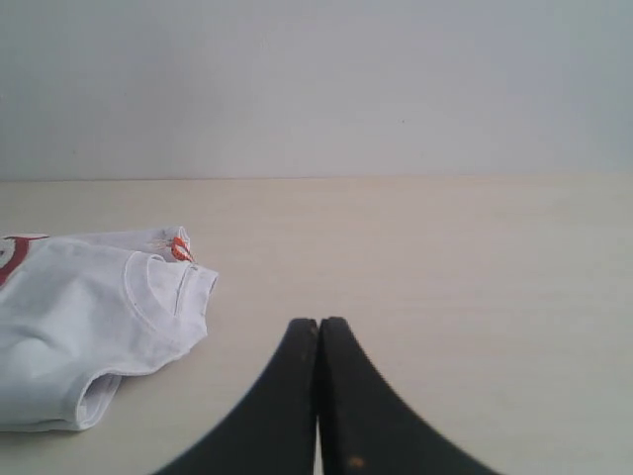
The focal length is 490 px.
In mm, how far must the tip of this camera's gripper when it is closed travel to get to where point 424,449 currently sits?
56

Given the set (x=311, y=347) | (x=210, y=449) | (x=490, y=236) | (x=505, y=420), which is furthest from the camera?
(x=490, y=236)

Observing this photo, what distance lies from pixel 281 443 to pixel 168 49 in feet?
2.09

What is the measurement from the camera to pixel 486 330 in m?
0.42

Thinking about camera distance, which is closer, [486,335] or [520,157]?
[486,335]

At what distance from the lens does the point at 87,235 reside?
0.56m

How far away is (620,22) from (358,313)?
470 millimetres

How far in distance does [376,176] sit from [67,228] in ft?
1.34

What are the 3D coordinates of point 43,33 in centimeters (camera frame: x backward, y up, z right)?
(-62.3, 23.3, -34.4)

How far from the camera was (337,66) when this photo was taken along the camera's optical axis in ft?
2.04

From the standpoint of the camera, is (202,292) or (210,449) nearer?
(210,449)

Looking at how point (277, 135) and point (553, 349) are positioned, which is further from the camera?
point (277, 135)

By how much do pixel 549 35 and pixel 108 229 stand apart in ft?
1.89

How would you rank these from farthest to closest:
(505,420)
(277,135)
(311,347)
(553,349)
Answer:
(277,135) > (553,349) > (505,420) > (311,347)

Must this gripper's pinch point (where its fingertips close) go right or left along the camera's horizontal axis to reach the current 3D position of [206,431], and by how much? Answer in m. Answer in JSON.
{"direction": "left", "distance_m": 0.075}

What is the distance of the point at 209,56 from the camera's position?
2.057 ft

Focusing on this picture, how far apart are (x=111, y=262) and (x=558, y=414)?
1.238 feet

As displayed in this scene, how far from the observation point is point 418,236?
55.5 centimetres

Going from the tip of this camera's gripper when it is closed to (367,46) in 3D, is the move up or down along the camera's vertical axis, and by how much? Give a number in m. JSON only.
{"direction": "up", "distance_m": 0.246}

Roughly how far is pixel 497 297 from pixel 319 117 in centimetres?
33.5

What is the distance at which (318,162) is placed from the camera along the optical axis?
0.70 metres

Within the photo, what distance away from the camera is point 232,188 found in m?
0.68

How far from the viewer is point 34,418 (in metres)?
0.32

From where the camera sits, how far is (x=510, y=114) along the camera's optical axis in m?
0.65

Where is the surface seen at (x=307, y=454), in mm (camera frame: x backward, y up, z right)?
(-66, -32, -1)

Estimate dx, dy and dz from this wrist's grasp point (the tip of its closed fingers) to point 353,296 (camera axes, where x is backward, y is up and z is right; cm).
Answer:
(-33.8, -4.1, 3.5)

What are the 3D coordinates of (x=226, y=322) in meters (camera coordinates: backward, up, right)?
(-0.429, -0.092, -0.077)
